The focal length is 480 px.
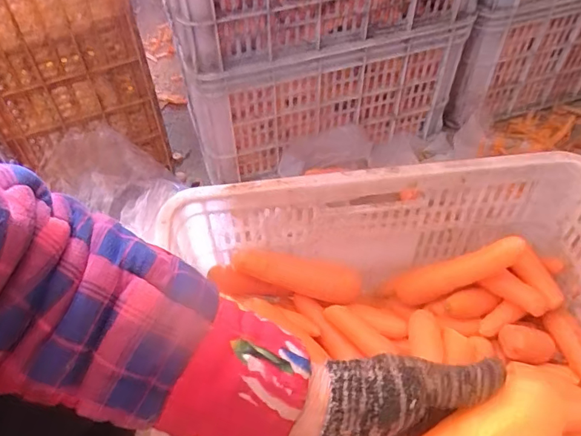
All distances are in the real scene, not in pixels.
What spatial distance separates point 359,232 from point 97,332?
453mm

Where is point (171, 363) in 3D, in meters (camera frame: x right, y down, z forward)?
(-0.067, 0.082, 0.263)

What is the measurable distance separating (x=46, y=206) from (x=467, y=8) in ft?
2.600

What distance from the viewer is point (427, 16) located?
32.45 inches

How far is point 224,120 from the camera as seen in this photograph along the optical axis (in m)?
0.834

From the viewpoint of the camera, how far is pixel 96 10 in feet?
2.235

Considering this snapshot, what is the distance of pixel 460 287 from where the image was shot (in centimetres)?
64.7

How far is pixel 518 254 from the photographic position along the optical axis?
1.969ft

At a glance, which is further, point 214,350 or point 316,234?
point 316,234

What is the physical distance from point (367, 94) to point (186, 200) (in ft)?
1.590

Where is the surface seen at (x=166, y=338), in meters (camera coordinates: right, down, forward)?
(-0.070, 0.068, 0.264)

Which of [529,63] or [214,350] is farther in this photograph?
[529,63]

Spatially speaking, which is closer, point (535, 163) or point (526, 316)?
point (535, 163)

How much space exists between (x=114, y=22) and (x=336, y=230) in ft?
1.508

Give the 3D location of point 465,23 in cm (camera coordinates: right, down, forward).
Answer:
(29.9, -33.5, 84.4)

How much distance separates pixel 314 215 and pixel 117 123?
1.416ft

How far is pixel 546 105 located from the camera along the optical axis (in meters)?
1.108

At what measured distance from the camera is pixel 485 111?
3.159ft

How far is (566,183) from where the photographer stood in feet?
1.995

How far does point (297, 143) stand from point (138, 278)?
0.686 meters

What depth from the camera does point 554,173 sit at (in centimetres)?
60.6

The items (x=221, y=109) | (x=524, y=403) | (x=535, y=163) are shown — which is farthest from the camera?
(x=221, y=109)

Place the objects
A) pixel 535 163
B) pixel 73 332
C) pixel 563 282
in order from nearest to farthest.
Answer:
pixel 73 332 → pixel 535 163 → pixel 563 282
